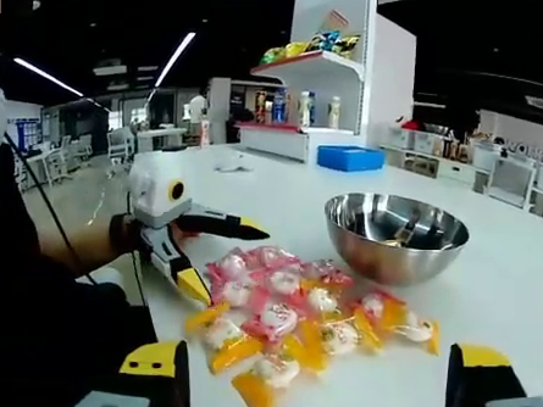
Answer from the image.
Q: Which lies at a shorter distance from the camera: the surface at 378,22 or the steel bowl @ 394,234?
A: the steel bowl @ 394,234
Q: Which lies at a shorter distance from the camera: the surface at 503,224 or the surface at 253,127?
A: the surface at 503,224
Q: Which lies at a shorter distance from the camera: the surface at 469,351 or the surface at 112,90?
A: the surface at 469,351
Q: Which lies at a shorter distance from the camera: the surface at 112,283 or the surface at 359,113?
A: the surface at 112,283
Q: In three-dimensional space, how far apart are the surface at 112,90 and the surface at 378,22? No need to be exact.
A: around 6.85 m
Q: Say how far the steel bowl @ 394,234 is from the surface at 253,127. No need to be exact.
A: around 1.26 m
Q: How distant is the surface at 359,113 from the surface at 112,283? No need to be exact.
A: around 1.27 m
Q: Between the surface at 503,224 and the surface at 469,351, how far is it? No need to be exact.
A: around 0.73 m
